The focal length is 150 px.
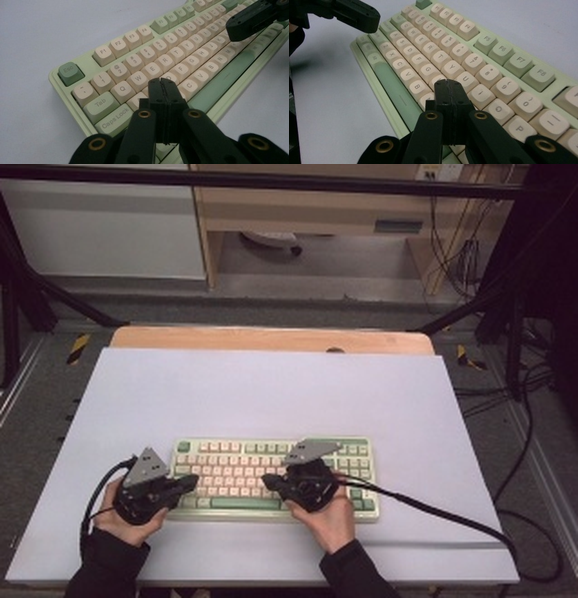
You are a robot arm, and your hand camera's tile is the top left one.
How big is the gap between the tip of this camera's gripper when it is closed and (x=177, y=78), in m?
0.045

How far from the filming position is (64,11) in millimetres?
257

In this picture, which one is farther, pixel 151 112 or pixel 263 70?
pixel 263 70

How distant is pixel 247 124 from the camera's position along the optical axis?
0.510ft

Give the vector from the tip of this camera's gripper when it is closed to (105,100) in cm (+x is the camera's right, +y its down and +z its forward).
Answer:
(-4.4, 0.9, 1.5)

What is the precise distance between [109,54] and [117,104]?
54 millimetres

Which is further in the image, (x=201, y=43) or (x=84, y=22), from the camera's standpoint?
(x=84, y=22)

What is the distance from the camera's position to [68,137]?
14.0 cm

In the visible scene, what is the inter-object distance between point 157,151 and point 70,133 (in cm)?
8.7

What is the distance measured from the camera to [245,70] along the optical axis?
0.170 m

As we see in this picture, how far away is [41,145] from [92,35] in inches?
6.20

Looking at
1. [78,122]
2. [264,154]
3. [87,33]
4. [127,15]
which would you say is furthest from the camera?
[127,15]

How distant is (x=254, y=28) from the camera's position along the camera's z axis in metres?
0.151

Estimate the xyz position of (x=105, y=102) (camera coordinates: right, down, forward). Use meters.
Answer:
(-0.033, 0.018, 0.128)

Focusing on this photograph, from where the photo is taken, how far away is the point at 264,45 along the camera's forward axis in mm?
189

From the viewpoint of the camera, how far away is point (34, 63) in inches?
7.43

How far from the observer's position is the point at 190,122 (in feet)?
0.205

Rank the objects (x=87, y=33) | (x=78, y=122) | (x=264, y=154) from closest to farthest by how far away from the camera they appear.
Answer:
(x=264, y=154), (x=78, y=122), (x=87, y=33)

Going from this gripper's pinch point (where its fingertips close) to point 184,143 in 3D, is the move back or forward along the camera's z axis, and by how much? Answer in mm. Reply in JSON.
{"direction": "back", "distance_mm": 44}

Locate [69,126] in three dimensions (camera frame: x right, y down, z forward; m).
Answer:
(-0.074, 0.044, 0.145)

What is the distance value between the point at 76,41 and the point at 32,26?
0.270ft

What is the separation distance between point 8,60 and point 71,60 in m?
0.105

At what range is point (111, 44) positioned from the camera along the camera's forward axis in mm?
158

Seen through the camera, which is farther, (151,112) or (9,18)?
(9,18)

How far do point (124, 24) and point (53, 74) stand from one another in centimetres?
14.5

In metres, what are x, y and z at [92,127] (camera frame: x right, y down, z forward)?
(-0.042, 0.037, 0.121)

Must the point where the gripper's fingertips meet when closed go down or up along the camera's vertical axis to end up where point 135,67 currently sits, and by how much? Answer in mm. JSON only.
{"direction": "up", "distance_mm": 23}
